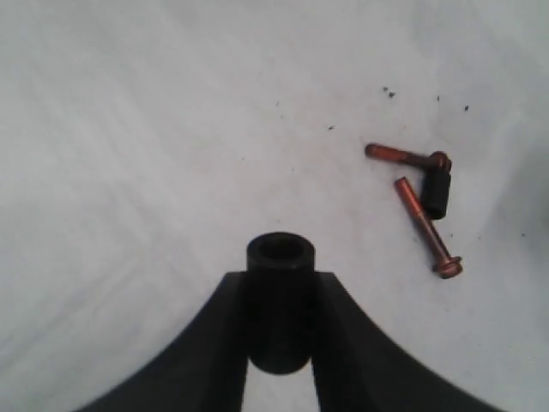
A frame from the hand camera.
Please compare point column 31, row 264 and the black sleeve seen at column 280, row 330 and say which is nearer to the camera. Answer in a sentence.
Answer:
Between the black sleeve seen at column 280, row 330 and point column 31, row 264, the nearer to the camera turns out to be the black sleeve seen at column 280, row 330.
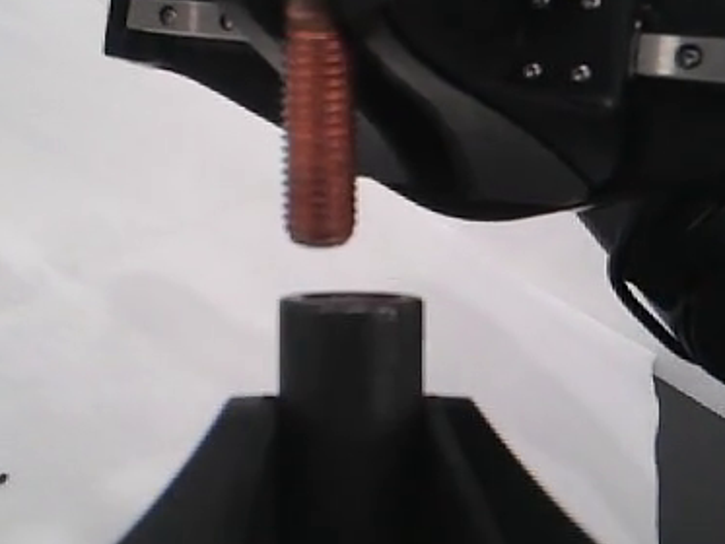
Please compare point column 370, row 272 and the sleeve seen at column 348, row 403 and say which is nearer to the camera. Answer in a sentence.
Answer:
Between the sleeve seen at column 348, row 403 and point column 370, row 272, the nearer to the camera turns out to be the sleeve seen at column 348, row 403.
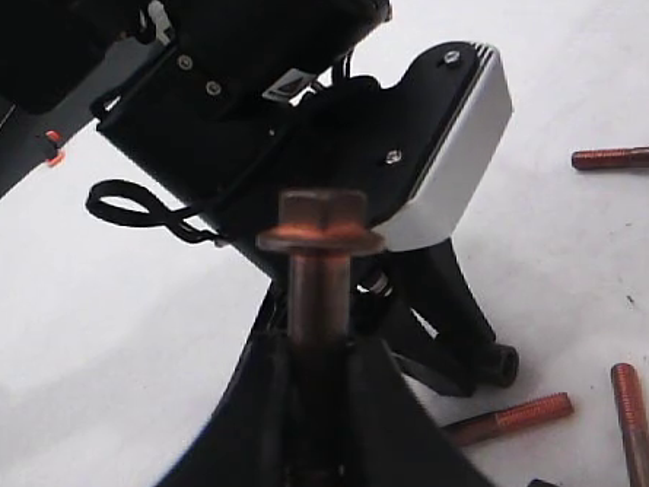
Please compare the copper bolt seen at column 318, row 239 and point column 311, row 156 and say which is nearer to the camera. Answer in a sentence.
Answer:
Between point column 311, row 156 and the copper bolt seen at column 318, row 239, the nearer to the camera turns out to be the copper bolt seen at column 318, row 239.
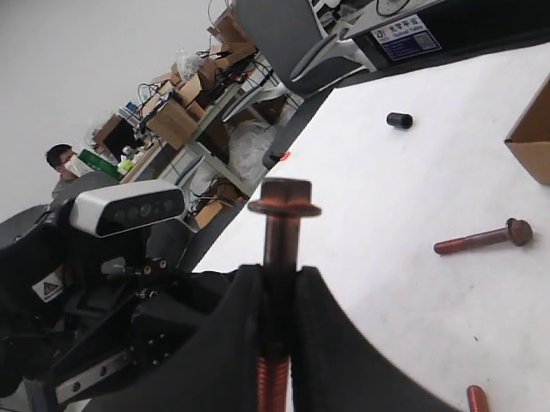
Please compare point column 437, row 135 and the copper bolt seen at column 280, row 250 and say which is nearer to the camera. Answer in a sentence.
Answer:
Between the copper bolt seen at column 280, row 250 and point column 437, row 135, the nearer to the camera turns out to be the copper bolt seen at column 280, row 250.
